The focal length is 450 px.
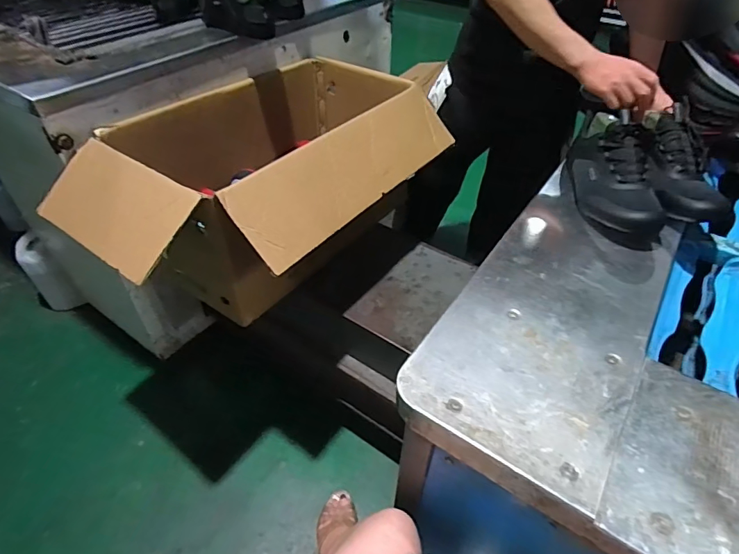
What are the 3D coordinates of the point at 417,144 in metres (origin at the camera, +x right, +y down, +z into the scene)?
(0.108, -0.303, 1.026)

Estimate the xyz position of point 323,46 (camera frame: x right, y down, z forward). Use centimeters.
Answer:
(-13.9, -69.7, 135.9)

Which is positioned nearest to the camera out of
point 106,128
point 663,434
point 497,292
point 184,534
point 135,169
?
point 663,434

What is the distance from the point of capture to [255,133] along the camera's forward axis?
1.206 m

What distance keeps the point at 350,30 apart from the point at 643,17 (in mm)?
872

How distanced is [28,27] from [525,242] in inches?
48.53

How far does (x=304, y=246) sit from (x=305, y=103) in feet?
2.287

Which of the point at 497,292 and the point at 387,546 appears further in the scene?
the point at 497,292

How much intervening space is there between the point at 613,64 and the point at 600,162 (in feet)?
0.688

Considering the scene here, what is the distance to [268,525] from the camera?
1.043 meters

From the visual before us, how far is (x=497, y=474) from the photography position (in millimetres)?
473

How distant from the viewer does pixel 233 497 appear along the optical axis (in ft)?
3.607

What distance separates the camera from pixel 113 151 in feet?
2.638

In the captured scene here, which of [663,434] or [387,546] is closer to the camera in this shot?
[663,434]

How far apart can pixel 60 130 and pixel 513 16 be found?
0.894 meters

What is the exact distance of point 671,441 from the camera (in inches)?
18.93

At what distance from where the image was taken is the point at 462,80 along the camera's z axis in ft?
4.083

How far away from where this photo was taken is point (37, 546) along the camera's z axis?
0.998 m

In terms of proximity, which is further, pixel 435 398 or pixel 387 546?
pixel 387 546

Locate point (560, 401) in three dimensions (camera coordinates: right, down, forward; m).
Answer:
(0.218, 0.142, 0.513)

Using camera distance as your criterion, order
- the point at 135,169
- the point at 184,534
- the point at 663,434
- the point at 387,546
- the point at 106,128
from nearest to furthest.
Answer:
1. the point at 663,434
2. the point at 387,546
3. the point at 135,169
4. the point at 106,128
5. the point at 184,534

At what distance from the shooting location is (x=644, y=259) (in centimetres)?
70.2

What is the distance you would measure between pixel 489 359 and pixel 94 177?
29.63 inches
